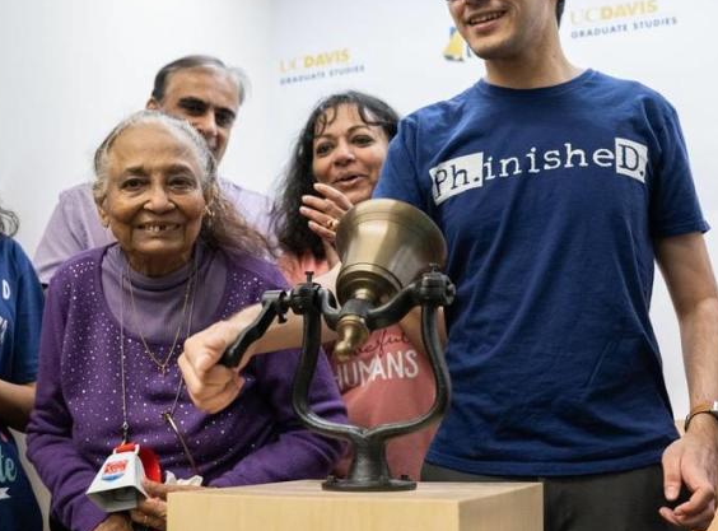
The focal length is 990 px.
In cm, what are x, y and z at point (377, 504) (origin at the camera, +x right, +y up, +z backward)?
(2, -23, -96)

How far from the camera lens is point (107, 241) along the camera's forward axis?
232cm

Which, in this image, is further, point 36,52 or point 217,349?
point 36,52

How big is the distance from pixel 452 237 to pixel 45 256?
1262mm

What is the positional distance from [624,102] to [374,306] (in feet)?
2.00

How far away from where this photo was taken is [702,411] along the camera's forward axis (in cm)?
142

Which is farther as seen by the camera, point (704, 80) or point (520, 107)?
point (704, 80)

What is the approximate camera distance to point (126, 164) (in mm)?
1623

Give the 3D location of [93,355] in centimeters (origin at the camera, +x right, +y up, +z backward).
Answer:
(-43, -15, -158)

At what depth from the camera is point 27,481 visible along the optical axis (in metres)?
1.91

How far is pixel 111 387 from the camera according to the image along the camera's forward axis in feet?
5.07

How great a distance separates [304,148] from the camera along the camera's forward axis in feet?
8.16

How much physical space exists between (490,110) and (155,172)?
0.54 metres

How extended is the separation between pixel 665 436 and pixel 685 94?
2.86m

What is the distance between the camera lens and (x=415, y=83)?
4.50 m

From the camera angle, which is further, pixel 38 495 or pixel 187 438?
pixel 38 495

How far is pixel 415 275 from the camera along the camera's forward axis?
3.93ft

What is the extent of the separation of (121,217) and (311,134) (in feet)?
3.09

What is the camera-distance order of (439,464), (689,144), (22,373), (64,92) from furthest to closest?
(689,144)
(64,92)
(22,373)
(439,464)

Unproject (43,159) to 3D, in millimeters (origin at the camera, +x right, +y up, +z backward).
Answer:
(-974, 328, -3007)

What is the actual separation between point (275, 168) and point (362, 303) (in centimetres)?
363

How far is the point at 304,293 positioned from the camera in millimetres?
1170

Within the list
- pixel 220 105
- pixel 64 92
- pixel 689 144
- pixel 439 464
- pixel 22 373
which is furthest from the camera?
pixel 689 144
